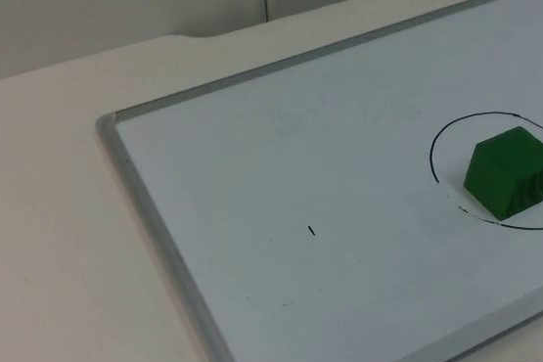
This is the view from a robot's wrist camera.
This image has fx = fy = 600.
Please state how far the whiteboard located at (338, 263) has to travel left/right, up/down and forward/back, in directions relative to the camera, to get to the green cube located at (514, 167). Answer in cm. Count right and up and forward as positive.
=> [14.0, 7.7, -0.4]
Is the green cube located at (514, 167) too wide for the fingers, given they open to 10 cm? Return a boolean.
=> false
